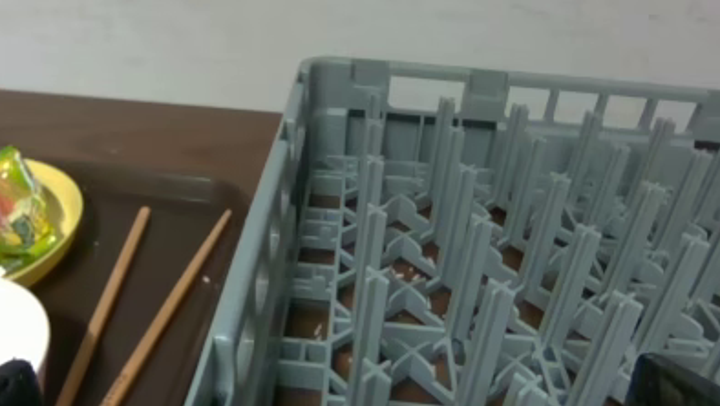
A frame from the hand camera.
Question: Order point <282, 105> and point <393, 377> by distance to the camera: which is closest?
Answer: I'd say point <393, 377>.

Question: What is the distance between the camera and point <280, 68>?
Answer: Close to 59.6 centimeters.

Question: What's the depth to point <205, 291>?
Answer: It's about 36.5 centimeters away.

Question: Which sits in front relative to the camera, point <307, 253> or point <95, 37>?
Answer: Point <307, 253> is nearer.

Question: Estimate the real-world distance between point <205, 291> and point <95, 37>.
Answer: Close to 35.4 centimeters.

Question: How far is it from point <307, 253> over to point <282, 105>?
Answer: roughly 26.0 centimeters

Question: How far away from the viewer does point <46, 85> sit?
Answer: Its depth is about 60.6 centimeters.

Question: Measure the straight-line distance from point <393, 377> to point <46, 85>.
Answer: Close to 51.0 centimeters.

